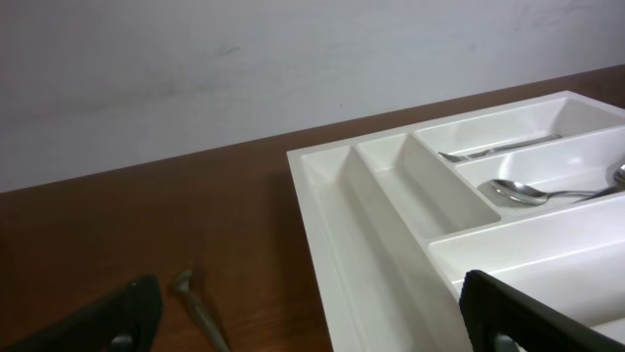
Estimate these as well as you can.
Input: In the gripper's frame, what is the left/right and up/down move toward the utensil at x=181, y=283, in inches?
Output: The in-plane displacement from the gripper axis to the utensil at x=181, y=283 amounts to 5.3 inches to the left and 6.5 inches down.
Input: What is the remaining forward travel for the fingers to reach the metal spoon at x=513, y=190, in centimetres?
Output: Around 25.0 centimetres forward.
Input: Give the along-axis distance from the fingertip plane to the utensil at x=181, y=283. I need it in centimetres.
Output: About 17.0 centimetres.
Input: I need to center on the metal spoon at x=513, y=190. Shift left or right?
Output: That's right.
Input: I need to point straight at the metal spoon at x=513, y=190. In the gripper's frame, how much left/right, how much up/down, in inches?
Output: Shift 9.1 inches to the right and 4.0 inches down.
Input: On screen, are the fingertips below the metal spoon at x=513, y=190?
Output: Yes.
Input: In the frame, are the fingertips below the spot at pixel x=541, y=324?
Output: No.
